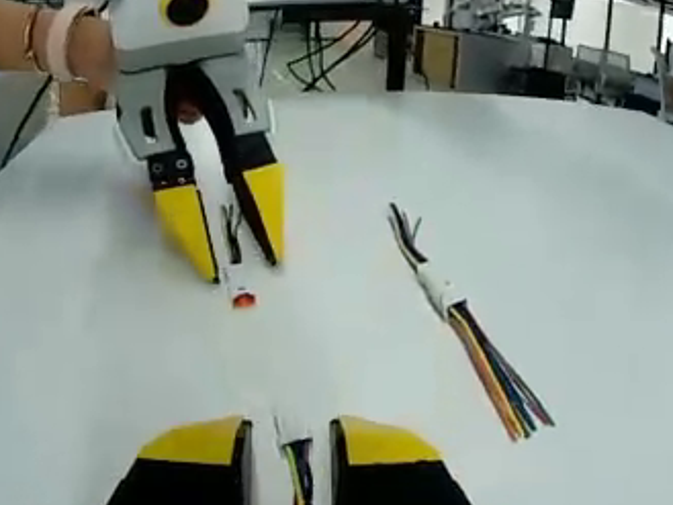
Operator: Tell me how far into the scene point (x=156, y=432) sits, measured from the camera. I need it in m.
Robot: 0.126
Operator: What's the camera's distance to point (x=367, y=189)? I need it in m.
Robot: 0.304
Operator: Point (x=612, y=58) is how far from the camera? I need it in m.
Robot: 4.274
Operator: What's the distance to point (x=117, y=95) from the camera position? I need it in m.
Robot: 0.209
Operator: What's the distance from my viewpoint to point (x=381, y=313)? I need it in m.
Robot: 0.189
Operator: Report the depth value at point (x=103, y=170). I need it in m.
Robot: 0.318
Operator: I'd like the distance from the camera to point (x=240, y=340). I need it in m.
Robot: 0.169
